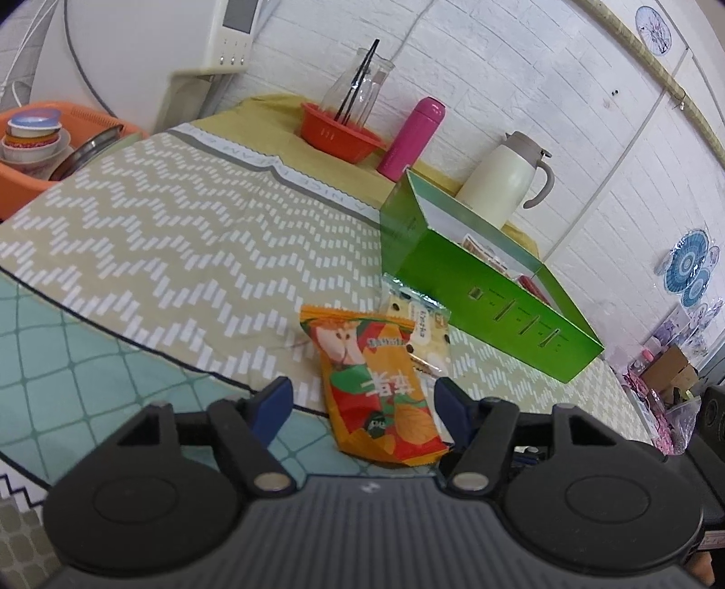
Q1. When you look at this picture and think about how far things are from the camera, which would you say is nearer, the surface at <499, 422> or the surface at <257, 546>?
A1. The surface at <257, 546>.

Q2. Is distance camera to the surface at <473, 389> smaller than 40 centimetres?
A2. Yes.

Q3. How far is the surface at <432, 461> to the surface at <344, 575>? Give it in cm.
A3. 13.9 centimetres.

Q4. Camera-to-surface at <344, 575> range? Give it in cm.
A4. 3.7 centimetres.

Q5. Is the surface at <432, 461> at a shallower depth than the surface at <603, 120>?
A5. Yes.

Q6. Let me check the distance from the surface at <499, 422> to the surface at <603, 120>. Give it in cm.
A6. 97.5 centimetres.

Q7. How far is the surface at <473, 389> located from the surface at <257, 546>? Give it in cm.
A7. 23.2 centimetres.

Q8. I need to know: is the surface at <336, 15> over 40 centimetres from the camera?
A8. Yes.

